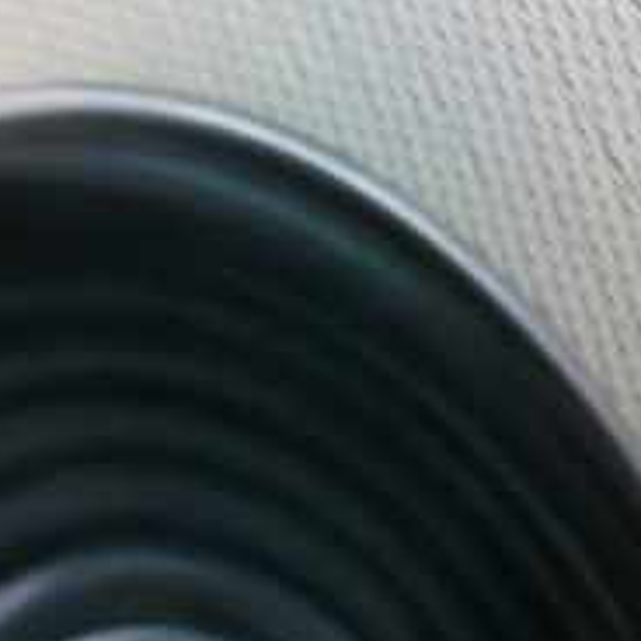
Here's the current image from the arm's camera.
Report the depth value at point (625, 74). (in centimeters)
11.0 centimeters.
What's the distance from my viewpoint to point (583, 60)? (in centimeters)
11.1 centimeters.
Let me know the depth of point (510, 263). (in centimeters)
11.1 centimeters.
What is the depth value of point (287, 88)? (in centimeters)
11.5 centimeters.
Are the camera and point (541, 266) separated by more than 6 centimeters?
Yes.
Say the depth of point (538, 43). (in centimeters)
11.2 centimeters.
What's the distance to point (318, 57) from the camera position? (in centimeters)
11.5 centimeters.
